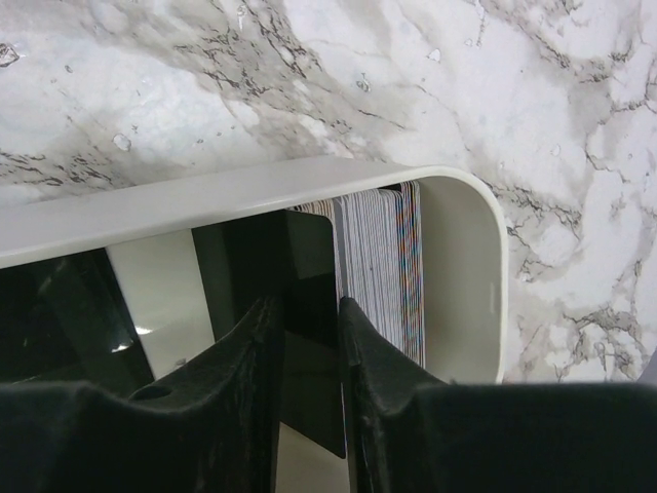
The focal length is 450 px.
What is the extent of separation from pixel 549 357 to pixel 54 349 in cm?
29.2

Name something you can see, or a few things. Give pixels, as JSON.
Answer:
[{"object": "black card", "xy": [306, 359]}]

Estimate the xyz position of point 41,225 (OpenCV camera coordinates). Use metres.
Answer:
(-0.078, -0.006, 0.120)

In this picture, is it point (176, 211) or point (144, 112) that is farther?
point (144, 112)

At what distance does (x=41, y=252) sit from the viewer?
3.95 inches

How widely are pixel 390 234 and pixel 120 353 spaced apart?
115mm

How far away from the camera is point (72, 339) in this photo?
164mm

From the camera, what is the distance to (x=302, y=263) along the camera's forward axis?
14.8 cm

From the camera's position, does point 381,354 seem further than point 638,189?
No

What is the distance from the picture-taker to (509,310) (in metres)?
0.274

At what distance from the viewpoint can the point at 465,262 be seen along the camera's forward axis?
16.4 centimetres

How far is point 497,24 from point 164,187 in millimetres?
178

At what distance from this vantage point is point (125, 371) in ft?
0.578

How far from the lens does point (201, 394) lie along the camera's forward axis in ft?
0.228

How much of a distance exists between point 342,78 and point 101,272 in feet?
0.407

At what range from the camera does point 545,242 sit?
27.4 centimetres

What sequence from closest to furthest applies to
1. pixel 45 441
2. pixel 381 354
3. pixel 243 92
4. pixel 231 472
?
pixel 45 441 → pixel 231 472 → pixel 381 354 → pixel 243 92

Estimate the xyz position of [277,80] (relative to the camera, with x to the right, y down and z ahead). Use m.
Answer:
(-0.020, -0.066, 0.178)
